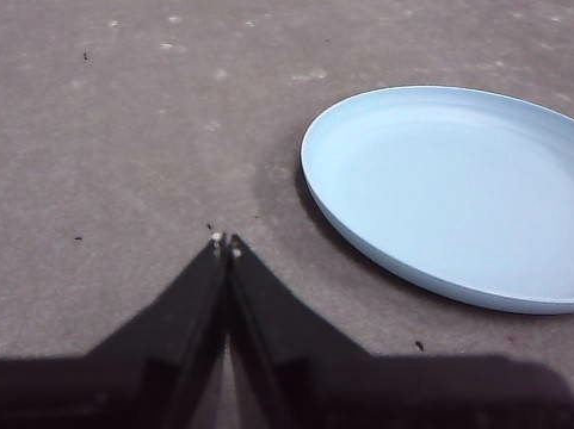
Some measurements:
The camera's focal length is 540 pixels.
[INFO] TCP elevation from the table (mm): 117
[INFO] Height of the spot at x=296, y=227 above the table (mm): 0
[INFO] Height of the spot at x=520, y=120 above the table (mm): 18
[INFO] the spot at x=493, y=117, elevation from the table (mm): 16
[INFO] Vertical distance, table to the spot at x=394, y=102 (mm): 20
